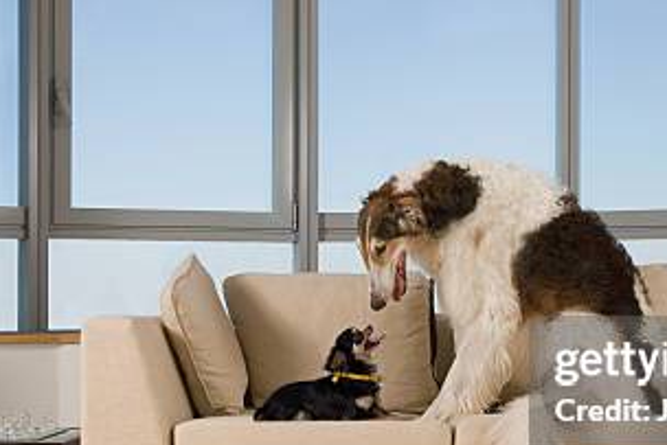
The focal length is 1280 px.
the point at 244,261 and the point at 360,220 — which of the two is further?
the point at 244,261

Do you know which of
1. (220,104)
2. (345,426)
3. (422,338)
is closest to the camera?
(345,426)

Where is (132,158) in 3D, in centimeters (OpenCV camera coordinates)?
(-68, -22, 440)

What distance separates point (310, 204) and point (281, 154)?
0.20 meters

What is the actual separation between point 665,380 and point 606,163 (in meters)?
1.35

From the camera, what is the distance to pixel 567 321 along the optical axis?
326 cm

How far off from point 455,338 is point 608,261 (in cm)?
46

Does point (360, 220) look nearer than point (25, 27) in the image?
Yes

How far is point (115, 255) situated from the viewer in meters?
4.37

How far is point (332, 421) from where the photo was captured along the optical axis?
3129 millimetres

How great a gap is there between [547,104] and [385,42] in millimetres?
623

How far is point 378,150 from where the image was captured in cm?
460

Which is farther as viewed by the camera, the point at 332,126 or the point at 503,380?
the point at 332,126

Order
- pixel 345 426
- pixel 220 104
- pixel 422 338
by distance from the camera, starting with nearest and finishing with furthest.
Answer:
pixel 345 426 < pixel 422 338 < pixel 220 104

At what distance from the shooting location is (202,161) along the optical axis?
176 inches

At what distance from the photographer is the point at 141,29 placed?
4.42 metres

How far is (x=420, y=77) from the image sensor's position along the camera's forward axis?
15.1 ft

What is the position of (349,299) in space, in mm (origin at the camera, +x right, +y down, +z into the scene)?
(48, 221, 3689)

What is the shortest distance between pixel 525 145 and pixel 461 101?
278mm

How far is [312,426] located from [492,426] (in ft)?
1.42

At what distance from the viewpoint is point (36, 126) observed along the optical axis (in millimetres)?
4222

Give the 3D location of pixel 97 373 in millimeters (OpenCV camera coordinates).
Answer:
(-567, 365, 3131)

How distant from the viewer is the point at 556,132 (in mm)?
4554
